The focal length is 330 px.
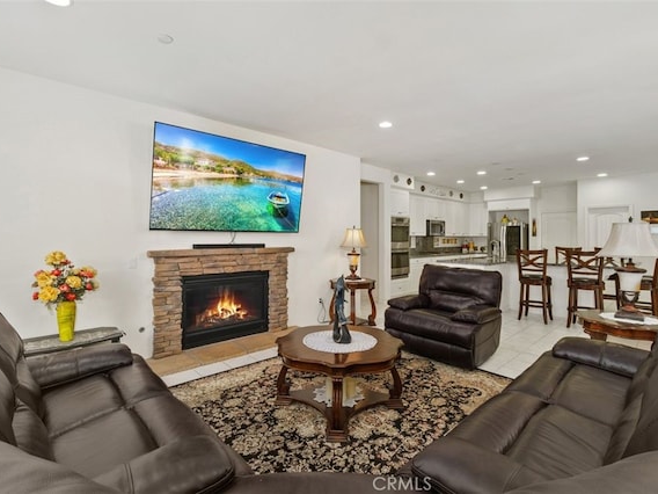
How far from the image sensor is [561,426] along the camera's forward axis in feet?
4.66

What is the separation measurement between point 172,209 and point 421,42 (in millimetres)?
2718

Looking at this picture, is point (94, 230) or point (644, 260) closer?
point (94, 230)

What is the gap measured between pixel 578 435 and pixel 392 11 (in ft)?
7.49

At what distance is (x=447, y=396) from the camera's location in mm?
2603

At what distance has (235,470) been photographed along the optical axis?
1.11m

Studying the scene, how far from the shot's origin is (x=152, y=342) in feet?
11.2

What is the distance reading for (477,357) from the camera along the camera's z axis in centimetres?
309

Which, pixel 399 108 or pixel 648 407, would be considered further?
pixel 399 108

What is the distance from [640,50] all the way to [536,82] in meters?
0.63

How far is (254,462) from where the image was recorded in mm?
1838

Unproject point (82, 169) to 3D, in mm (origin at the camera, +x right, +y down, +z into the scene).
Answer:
(-2187, -687, 2986)

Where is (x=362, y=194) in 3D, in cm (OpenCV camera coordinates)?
(65, -104, 649)

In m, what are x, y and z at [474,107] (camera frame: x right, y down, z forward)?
(1.43, -1.37, 3.21)

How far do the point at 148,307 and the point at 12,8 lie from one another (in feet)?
8.04

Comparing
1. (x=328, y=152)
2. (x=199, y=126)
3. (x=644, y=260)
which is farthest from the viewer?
(x=644, y=260)

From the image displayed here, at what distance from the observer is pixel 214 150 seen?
362 cm

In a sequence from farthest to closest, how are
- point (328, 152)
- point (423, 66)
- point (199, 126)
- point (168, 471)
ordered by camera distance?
1. point (328, 152)
2. point (199, 126)
3. point (423, 66)
4. point (168, 471)

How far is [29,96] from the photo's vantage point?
9.00ft

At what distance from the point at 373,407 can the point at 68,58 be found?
340 centimetres

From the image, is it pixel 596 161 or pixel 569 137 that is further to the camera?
pixel 596 161

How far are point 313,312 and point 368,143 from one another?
2487 millimetres

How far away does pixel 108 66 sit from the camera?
2580 mm
